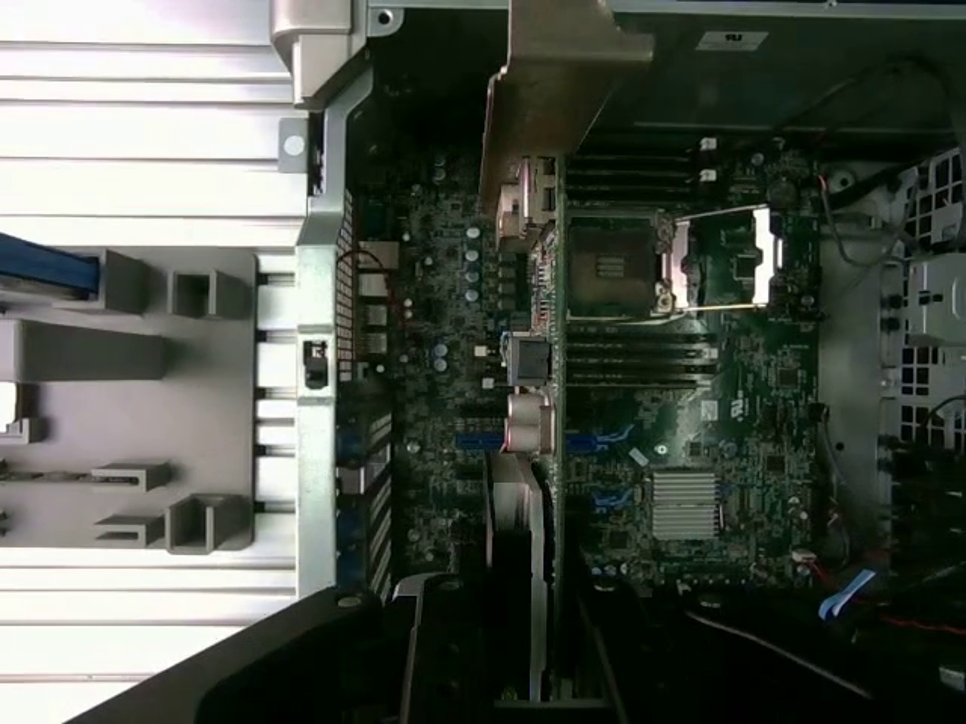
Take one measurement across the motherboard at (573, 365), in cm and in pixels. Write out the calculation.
Actual size ≈ 29.0 cm
Opposite edges: (385, 369), (816, 362)
Apparent size = √((816 − 385)² + (369 − 362)²) = 431 px
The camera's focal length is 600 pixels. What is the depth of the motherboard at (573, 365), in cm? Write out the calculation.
Distance from the camera = focal length × actual size ÷ apparent size = 600 × 29.0 ÷ 431 = 40.4 cm
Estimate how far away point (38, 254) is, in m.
0.32
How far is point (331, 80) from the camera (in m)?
0.25
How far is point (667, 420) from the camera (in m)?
0.40
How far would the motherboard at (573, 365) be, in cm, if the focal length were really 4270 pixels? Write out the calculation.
Distance from the camera = focal length × actual size ÷ apparent size = 4270 × 29.0 ÷ 431 = 287.3 cm
